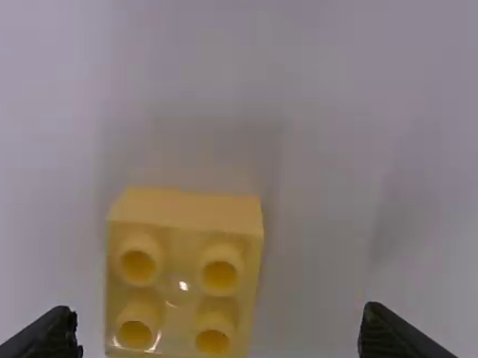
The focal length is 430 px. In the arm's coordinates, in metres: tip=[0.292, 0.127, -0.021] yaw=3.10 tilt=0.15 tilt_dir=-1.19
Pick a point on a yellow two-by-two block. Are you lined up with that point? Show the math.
Yellow two-by-two block: pixel (183, 283)
Going straight down, the gripper lands at: (218, 329)
Error right in the picture: about -0.007 m
Error up in the picture: about 0.014 m
Picture right, in the arm's axes = (cos(yaw), sin(yaw)) = (cos(3.10), sin(3.10)) = (-0.999, 0.042)
Picture up, in the arm's axes = (-sin(yaw), cos(yaw)) = (-0.042, -0.999)
Move = error right * picture right + error up * picture up = -0.007 * (-0.999, 0.042) + 0.014 * (-0.042, -0.999) = (0.006, -0.014) m
Target = tip + move = (0.292, 0.127) + (0.006, -0.014) = (0.298, 0.113) m
Length of the move = sqrt(0.006^2 + (-0.014)^2) = 0.015 m
Lined up (within 0.02 m)? 0.015 < 0.02, so yes
